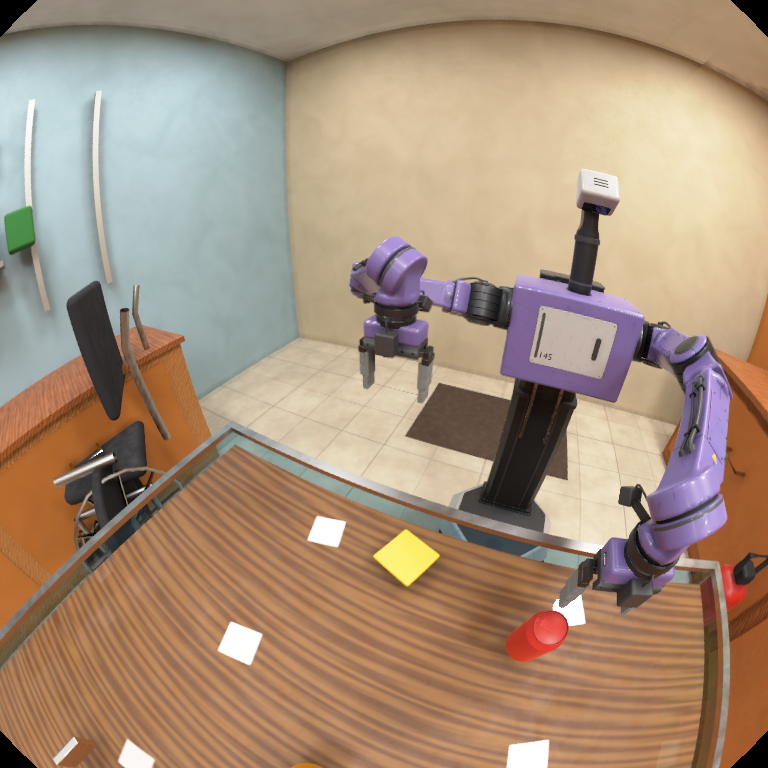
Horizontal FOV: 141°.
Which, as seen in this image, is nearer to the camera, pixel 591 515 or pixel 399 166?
pixel 591 515

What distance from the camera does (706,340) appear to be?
0.31 meters

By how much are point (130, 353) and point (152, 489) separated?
50.9cm

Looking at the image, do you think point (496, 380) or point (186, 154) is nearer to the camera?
point (186, 154)

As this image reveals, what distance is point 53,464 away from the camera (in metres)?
0.80

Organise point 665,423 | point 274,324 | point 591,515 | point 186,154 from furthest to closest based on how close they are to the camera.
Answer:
point 274,324, point 665,423, point 186,154, point 591,515

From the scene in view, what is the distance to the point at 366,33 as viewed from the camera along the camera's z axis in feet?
4.77

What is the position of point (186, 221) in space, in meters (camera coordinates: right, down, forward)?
(-1.502, -1.236, 1.814)

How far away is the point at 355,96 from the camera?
188.6cm

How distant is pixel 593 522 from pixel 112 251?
3.37 metres

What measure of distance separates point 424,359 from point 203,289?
2.40 meters

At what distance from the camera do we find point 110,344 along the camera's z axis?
984 millimetres

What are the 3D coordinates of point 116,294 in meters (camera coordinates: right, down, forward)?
(-1.796, -0.601, 1.488)

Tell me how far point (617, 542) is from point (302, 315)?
3.42 meters

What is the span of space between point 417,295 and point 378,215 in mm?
2358

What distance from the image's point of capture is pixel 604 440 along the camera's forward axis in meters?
1.91

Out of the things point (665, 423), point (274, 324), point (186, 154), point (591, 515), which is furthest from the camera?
point (274, 324)

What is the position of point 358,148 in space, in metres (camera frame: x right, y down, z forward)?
(-0.220, -2.034, 2.154)

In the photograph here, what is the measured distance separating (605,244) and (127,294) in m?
3.41

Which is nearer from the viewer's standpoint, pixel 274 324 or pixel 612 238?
pixel 612 238

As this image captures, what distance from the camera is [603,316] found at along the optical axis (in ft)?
1.90

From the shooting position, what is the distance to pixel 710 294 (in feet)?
4.58

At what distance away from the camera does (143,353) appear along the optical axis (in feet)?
4.04
